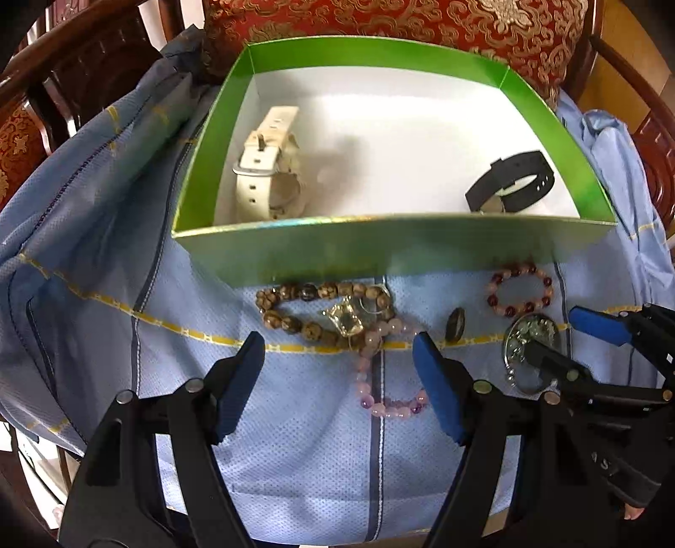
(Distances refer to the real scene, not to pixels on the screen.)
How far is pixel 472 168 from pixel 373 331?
0.586 feet

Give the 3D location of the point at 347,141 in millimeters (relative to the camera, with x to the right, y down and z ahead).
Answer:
(9, -119, 218)

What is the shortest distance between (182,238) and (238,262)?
0.122ft

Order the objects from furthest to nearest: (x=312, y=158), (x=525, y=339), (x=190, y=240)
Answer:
(x=312, y=158) → (x=525, y=339) → (x=190, y=240)

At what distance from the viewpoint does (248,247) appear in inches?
4.83

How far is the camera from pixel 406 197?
0.656 feet

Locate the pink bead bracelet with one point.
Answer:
(382, 371)

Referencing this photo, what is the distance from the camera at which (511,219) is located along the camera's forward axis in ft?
0.361

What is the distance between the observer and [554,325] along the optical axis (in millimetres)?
152

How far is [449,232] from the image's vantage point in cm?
12.0

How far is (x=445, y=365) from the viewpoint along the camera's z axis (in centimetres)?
8.5

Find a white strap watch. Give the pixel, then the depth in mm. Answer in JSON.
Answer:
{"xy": [270, 167], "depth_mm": 138}

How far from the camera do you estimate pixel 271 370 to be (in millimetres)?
153

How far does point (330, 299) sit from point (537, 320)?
164 mm

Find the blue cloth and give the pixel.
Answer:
[295, 463]

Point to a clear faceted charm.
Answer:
(346, 321)

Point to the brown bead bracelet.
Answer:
[312,314]

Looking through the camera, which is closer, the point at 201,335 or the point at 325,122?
the point at 201,335

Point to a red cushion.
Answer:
[401,21]

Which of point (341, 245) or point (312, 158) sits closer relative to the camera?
point (341, 245)

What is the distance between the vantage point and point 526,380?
0.145 metres

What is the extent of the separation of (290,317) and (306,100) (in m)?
0.227

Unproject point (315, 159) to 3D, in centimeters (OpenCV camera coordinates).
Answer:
(-1.9, -9.7, 21.3)
